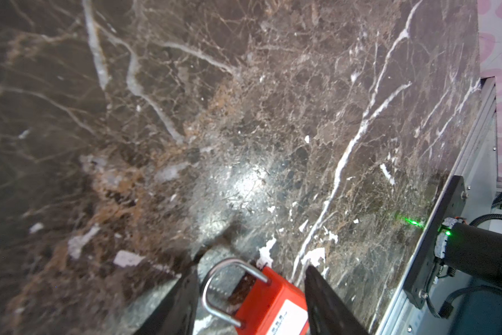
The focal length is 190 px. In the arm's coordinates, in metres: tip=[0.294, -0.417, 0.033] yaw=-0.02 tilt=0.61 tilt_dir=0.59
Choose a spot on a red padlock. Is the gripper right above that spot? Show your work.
Red padlock: pixel (271, 314)
Where the gripper would land: (233, 259)
Offset right in the image ≈ 0.019 m
Offset up in the image ≈ -0.033 m
Image right, in the arm's axes = (cos(yaw), sin(yaw)) = (cos(-0.02), sin(-0.02)) = (1.000, -0.020)
Image up, in the arm's axes = (-sin(yaw), cos(yaw)) = (0.020, 1.000)
Move = offset right × image right + offset up × image up = 0.019 × (1.000, -0.020) + (-0.033) × (0.020, 1.000) = (0.018, -0.033) m
New position = tip + move = (0.294, -0.417) + (0.018, -0.033) = (0.312, -0.450) m
Distance to move = √(0.018² + (-0.033)²) = 0.038 m
Lined up (within 0.02 m)? 0.038 ≥ 0.02, so no
